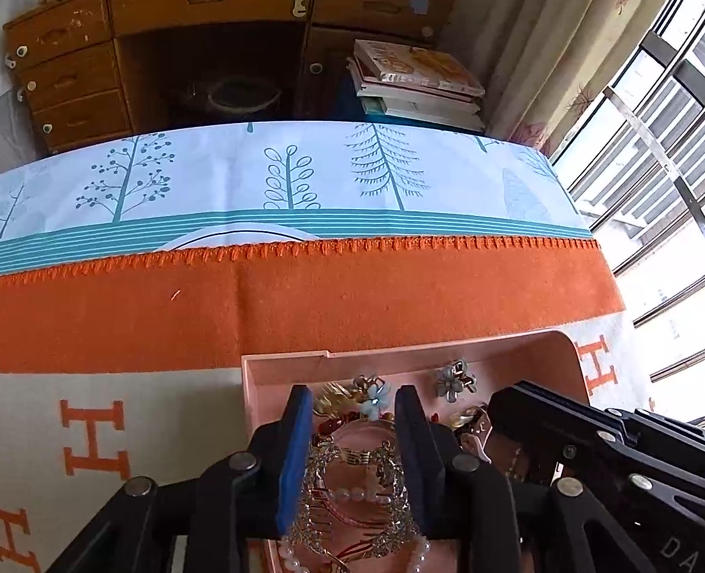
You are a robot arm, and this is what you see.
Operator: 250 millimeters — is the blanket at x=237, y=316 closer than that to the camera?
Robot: Yes.
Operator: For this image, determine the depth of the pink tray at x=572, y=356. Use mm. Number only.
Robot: 169
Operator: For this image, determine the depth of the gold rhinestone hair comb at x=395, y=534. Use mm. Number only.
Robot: 131
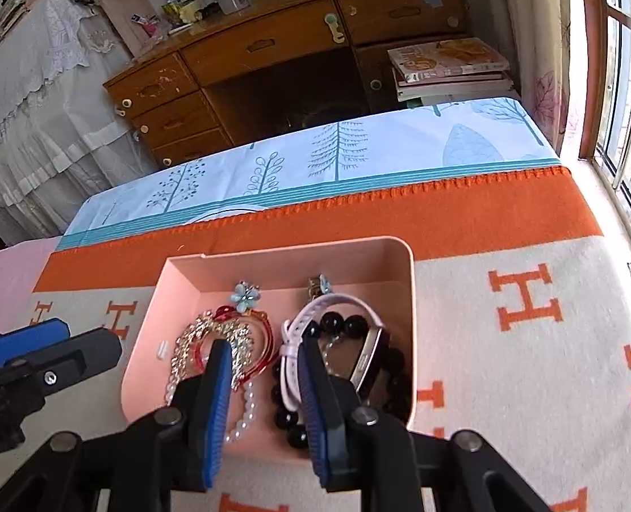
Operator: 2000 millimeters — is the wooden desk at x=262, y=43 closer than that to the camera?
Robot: Yes.
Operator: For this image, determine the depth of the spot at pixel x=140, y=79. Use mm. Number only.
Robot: 941
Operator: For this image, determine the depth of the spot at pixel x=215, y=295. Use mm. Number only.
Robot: 273
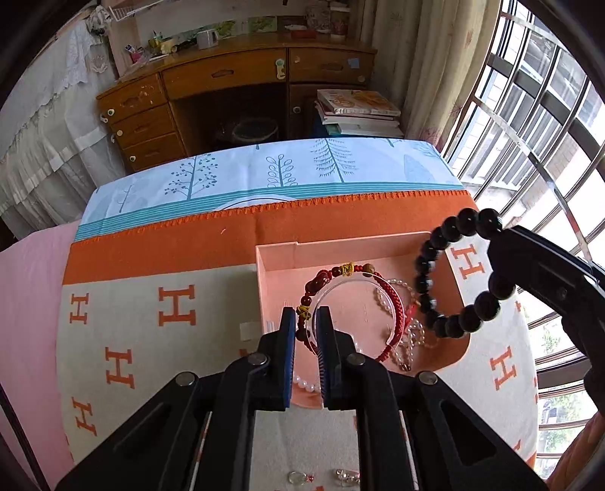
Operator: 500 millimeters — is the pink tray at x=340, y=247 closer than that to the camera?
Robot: Yes.
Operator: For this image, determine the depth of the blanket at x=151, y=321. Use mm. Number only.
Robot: 204
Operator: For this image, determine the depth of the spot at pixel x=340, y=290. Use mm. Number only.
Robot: 224
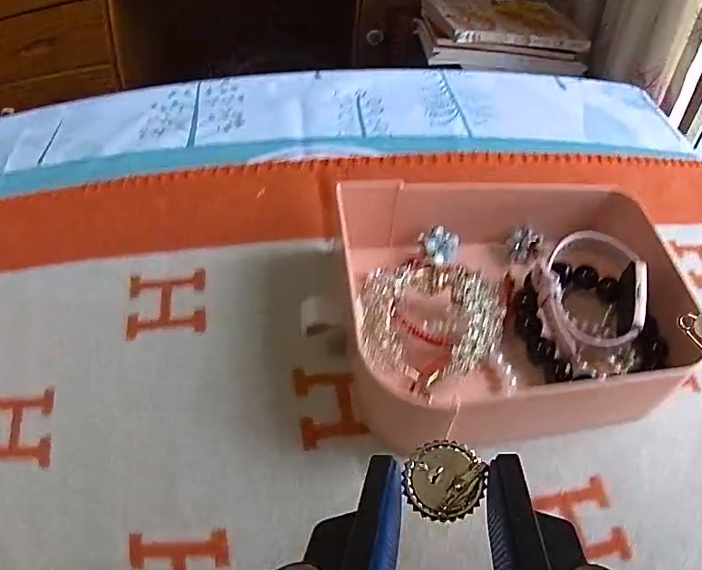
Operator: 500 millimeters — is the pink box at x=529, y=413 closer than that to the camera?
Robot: Yes.
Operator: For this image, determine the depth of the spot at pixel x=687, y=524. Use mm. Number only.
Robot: 215
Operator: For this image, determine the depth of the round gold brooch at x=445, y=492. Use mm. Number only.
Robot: 121
